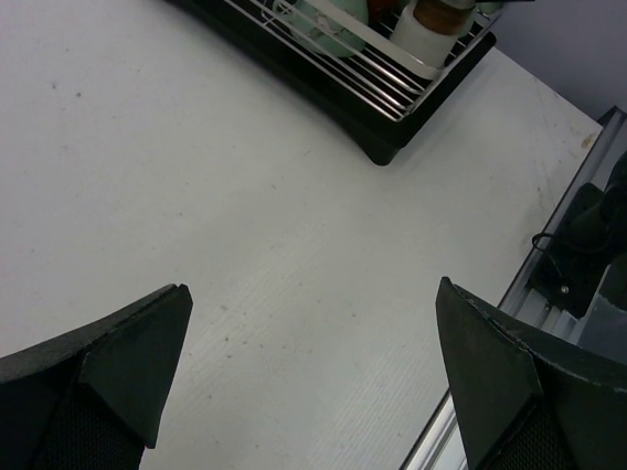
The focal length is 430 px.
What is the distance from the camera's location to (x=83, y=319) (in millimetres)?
369

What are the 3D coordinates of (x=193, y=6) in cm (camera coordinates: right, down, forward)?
(-14.2, -27.2, 51.7)

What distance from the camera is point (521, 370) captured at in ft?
0.28

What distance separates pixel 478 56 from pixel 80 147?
19.95 inches

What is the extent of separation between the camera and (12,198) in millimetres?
404

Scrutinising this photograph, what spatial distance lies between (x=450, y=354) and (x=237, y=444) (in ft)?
0.92

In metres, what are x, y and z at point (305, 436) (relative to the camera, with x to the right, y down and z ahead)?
(-0.007, 0.171, 0.363)

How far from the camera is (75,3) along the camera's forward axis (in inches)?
20.73

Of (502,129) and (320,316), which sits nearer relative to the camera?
(320,316)

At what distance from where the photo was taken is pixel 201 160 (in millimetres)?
463

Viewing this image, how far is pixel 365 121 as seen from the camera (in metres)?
0.48

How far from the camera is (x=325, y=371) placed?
39.1 centimetres

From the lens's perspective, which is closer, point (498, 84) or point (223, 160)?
point (223, 160)

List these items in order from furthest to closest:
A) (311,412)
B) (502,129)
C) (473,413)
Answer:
(502,129) → (311,412) → (473,413)

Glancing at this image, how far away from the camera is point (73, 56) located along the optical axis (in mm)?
490

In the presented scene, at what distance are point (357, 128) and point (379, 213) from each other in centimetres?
10.0

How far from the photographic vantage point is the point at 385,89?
50.1cm

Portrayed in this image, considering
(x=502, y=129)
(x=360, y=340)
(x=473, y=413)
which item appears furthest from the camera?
(x=502, y=129)

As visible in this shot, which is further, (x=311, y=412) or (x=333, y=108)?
(x=333, y=108)

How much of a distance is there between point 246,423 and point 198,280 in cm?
13.4

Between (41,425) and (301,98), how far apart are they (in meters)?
0.50

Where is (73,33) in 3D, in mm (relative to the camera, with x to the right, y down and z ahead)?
(-277, -232, 505)

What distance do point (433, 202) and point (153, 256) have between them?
1.026 feet
